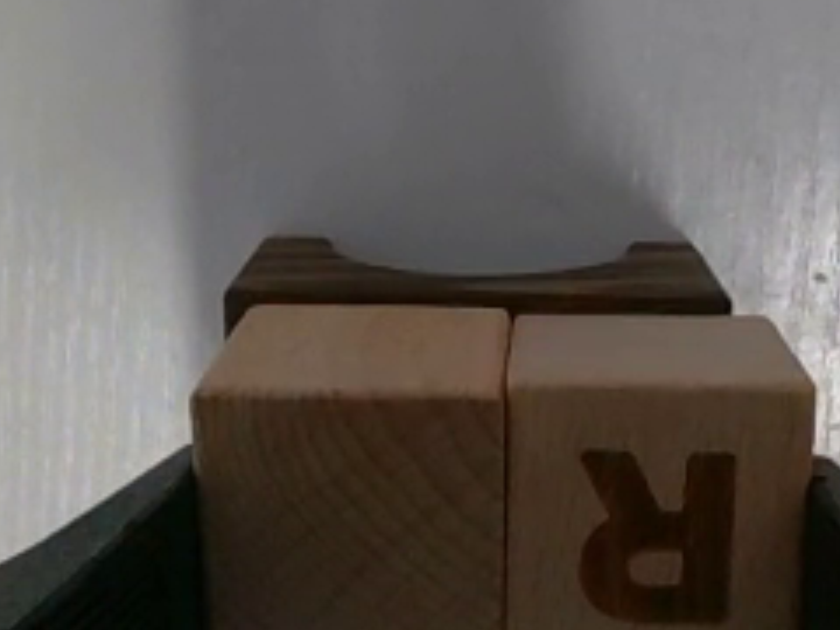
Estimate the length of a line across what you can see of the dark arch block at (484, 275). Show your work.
Physical size ~ 6.2 cm
Opposite edges: (230, 286), (706, 266)
Size in the image = sqrt((706 - 230)**2 + (286 - 266)**2) = 476 px
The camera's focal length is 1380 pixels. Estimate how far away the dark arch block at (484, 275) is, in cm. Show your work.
Depth = focal length * physical size / size in the image = 1380 * 6.2 / 476 = 18.0 cm
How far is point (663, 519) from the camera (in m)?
0.136
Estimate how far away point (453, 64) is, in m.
0.181
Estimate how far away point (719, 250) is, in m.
0.190
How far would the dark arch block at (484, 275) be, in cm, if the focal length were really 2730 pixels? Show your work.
Depth = focal length * physical size / size in the image = 2730 * 6.2 / 476 = 35.6 cm
